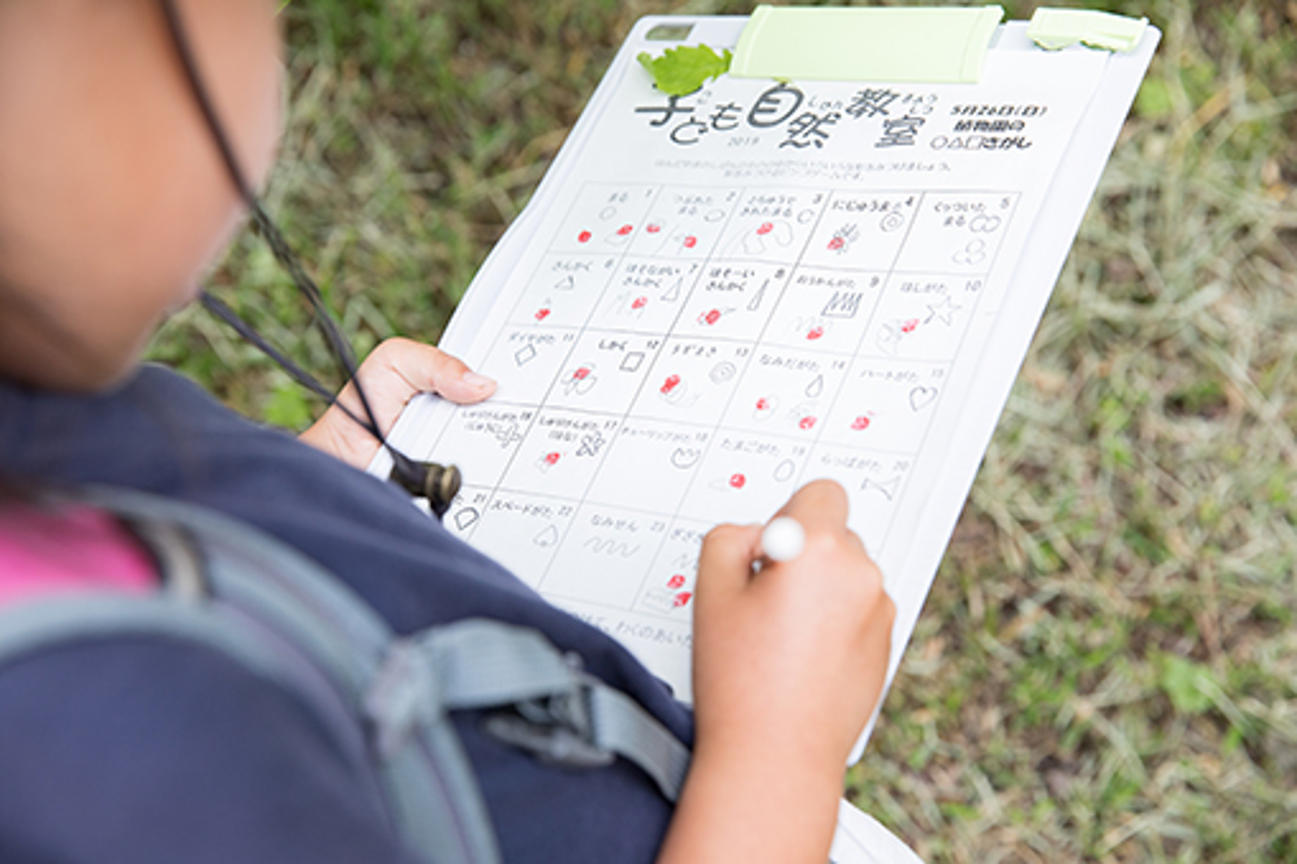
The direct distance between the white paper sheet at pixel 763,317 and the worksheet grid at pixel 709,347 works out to 2.4 cm.
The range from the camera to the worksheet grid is 66.3 cm.
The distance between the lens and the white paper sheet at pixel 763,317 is 66.1 cm.
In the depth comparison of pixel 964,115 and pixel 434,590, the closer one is pixel 434,590.
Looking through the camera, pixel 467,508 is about 66.4 cm away.
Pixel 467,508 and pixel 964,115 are 24.4 cm apart.
